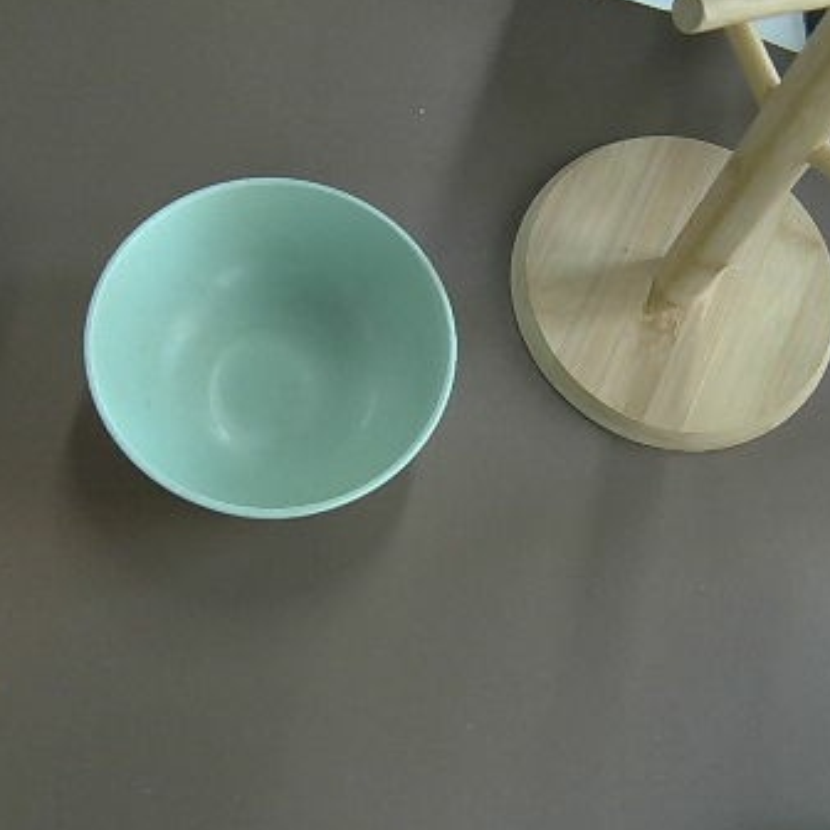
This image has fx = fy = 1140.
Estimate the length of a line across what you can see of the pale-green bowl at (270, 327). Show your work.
Actual span: about 13.3 cm
Opposite edges: (85, 348), (455, 348)
Span in pixels = 455 - 85 = 370 px
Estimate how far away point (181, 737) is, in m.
0.42
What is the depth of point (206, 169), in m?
0.50
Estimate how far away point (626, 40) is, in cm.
55.7
